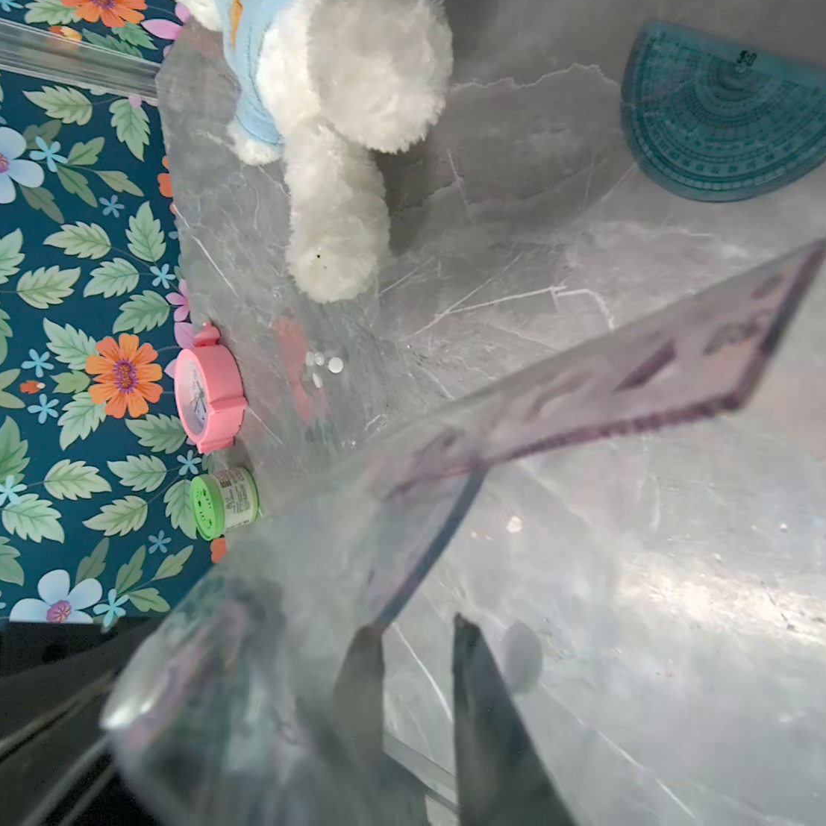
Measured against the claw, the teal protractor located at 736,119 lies right.
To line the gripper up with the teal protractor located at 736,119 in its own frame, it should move 138 millimetres to the right and 81 millimetres up.
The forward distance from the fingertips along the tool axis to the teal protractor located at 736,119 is 171 millimetres.
